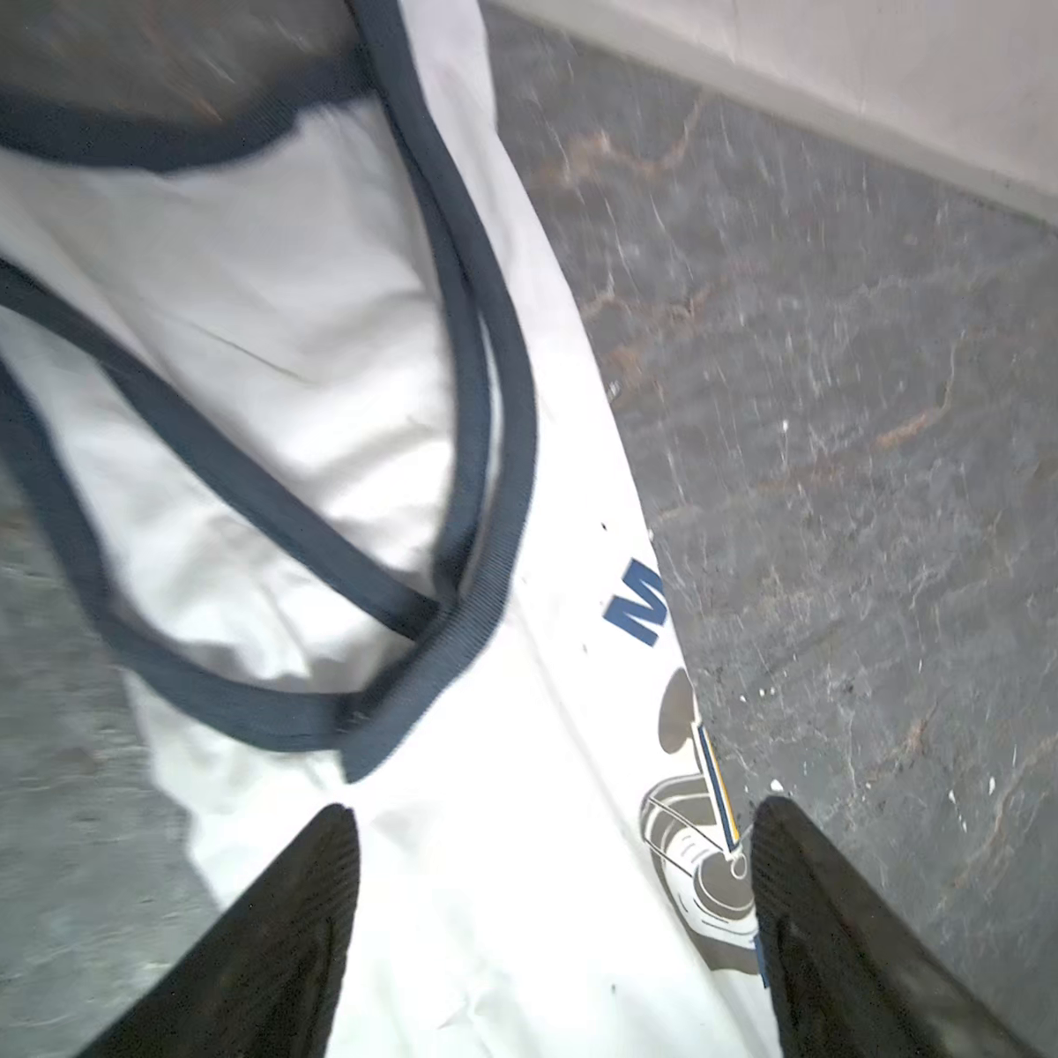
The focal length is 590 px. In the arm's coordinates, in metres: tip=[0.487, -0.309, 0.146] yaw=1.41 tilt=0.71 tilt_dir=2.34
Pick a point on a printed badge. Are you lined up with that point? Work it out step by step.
Printed badge: pixel (696, 853)
Going straight down, the gripper lands at: (381, 692)
Offset right in the picture: about 0.150 m
Offset up in the picture: about -0.086 m
Picture right, in the arm's axes = (cos(yaw), sin(yaw)) = (cos(1.41), sin(1.41)) = (0.160, 0.987)
Picture up, in the arm's axes = (-sin(yaw), cos(yaw)) = (-0.987, 0.160)
Move = offset right * picture right + offset up * picture up = 0.150 * (0.160, 0.987) + (-0.086) * (-0.987, 0.160) = (0.109, 0.134) m
Goal = tip + move = (0.487, -0.309) + (0.109, 0.134) = (0.596, -0.175) m
Length of the move = sqrt(0.109^2 + 0.134^2) = 0.173 m
Lined up (within 0.02 m)? 0.173 >= 0.02, so no
